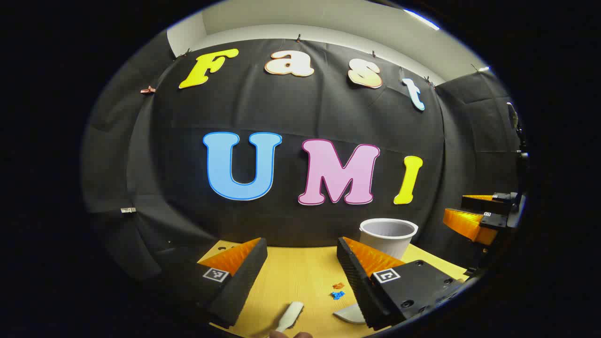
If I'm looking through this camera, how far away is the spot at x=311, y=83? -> 19.2 in
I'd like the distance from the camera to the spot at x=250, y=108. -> 18.7 in
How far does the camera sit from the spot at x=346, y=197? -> 22.3 in
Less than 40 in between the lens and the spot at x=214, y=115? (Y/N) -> Y
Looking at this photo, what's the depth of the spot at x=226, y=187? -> 19.8 in
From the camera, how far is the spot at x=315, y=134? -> 20.4 in
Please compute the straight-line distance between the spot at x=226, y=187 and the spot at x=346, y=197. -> 18.2 in
